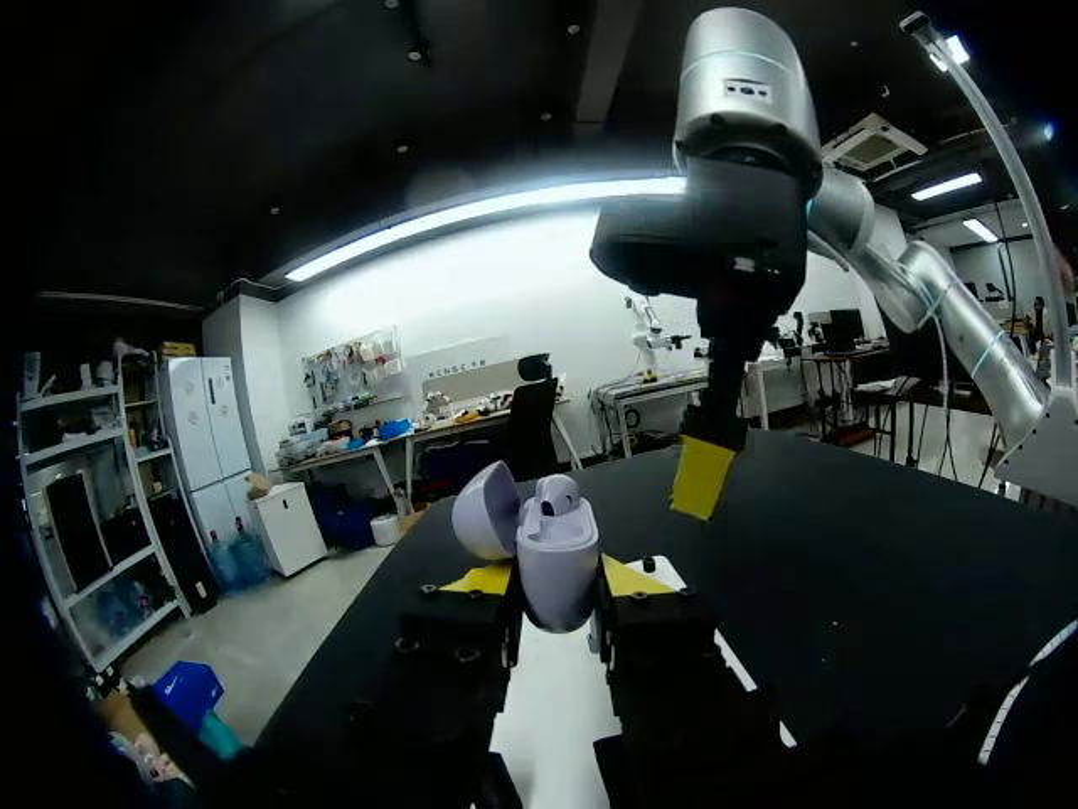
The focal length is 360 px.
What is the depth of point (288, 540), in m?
1.886
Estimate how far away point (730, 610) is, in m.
0.215
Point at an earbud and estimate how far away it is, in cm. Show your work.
Location: (556, 492)
Endpoints: (536, 500), (578, 489)
Size in pixels = sqrt((578 - 536)**2 + (500 - 489)**2) = 43 px
Actual size ~ 1.4 cm
Depth = focal length * actual size / size in pixels = 360 * 1.4 / 43 = 11.7 cm
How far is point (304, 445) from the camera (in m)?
2.552
